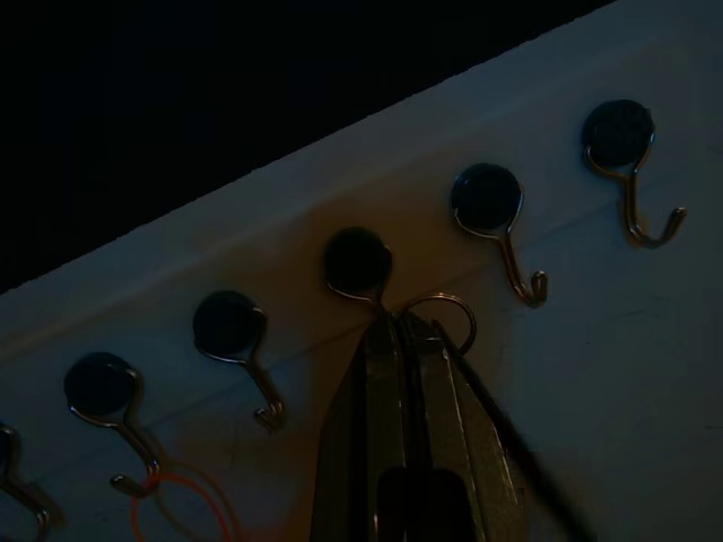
Query: If this photo were printed on thin paper and held up to a light, would the black round knob near 98,384 look to the left or right of the wall hook near 618,130 when seen from the front?
Result: left
Query: If the arm picks up objects in order from the left of the image to the right, which does it grab first, the black round knob near 98,384 or the wall hook near 618,130?
Result: the black round knob
Query: If fog creeps into the image from the bottom edge, which of the black round knob near 98,384 or the wall hook near 618,130 is swallowed first?
Result: the black round knob
Query: Picture a shutter sliding down over the image from the top. Which gets covered first: the wall hook near 618,130 or the black round knob near 98,384?
Result: the wall hook
